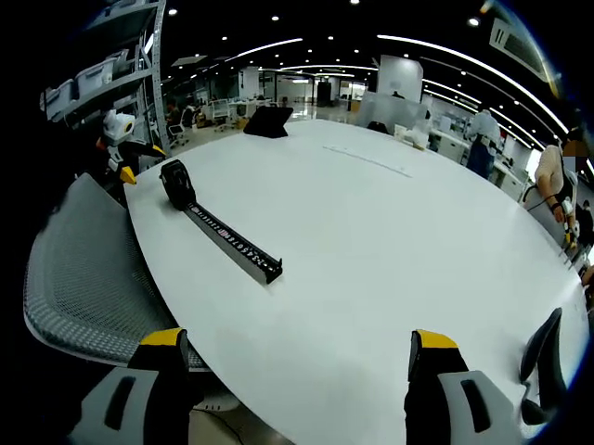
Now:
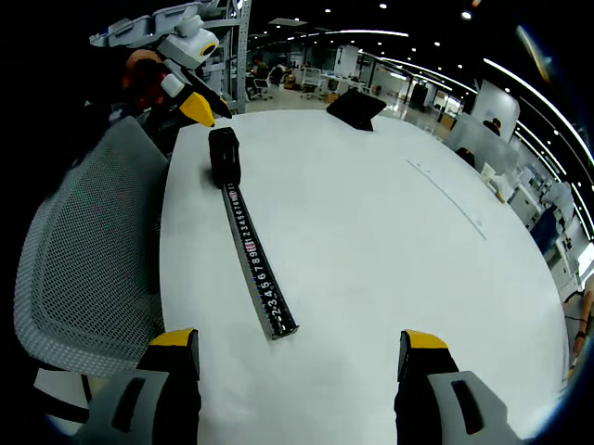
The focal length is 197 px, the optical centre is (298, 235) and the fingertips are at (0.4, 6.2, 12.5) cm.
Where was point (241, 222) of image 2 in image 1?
[213, 225]
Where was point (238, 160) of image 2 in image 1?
[190, 184]
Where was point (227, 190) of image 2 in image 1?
[189, 208]
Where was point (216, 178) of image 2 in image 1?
[176, 204]
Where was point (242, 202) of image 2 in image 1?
[205, 211]
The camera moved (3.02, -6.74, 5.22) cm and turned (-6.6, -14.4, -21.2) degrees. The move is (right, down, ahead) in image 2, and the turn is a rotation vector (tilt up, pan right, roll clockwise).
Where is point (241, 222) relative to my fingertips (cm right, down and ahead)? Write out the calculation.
Match in image 1: (213, 225)
Lens distortion: too large to triangulate
Depth ≈ 23.5 cm
Right of the camera ≈ -7.0 cm
Down from the camera ≈ -1.5 cm
From the fingertips = (right, down, depth) - fingertips = (-7.0, -1.5, 23.5) - (0.4, 6.2, 12.5) = (-7.4, -7.7, 11.0) cm
Between the fingers? no
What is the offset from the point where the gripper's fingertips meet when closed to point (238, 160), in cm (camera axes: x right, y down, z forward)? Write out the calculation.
Match in image 1: (190, 184)
Lens distortion: too large to triangulate
Depth ≈ 27.8 cm
Right of the camera ≈ -9.4 cm
Down from the camera ≈ -11.5 cm
From the fingertips = (right, down, depth) - fingertips = (-9.4, -11.5, 27.8) - (0.4, 6.2, 12.5) = (-9.8, -17.7, 15.3) cm
Between the fingers? no
